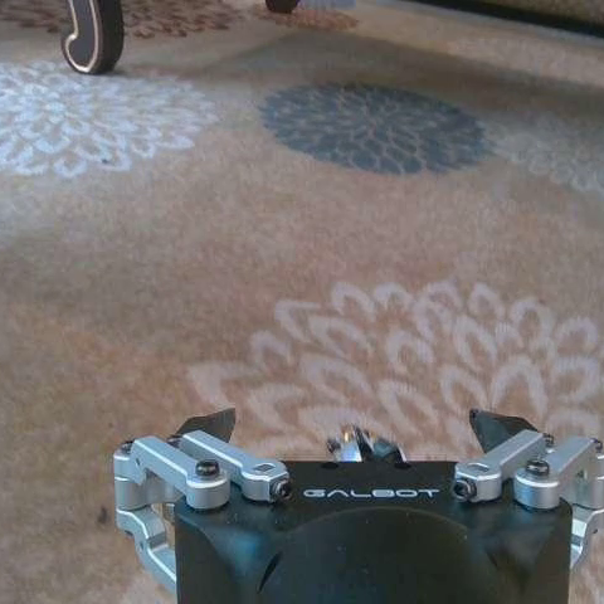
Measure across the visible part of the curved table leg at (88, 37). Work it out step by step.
Physical size: about 9.2 cm
Edge pixels: (66, 37), (123, 37)
Size in the image = 123 - 66 = 57 px
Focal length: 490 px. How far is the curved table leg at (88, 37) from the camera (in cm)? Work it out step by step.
Distance = focal length * physical size / size in the image = 490 * 9.2 / 57 = 79.1 cm
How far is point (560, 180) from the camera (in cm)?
69.4
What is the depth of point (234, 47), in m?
1.039
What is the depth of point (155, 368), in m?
0.369
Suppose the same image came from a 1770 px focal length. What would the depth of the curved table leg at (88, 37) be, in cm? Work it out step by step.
Distance = focal length * physical size / size in the image = 1770 * 9.2 / 57 = 285.7 cm
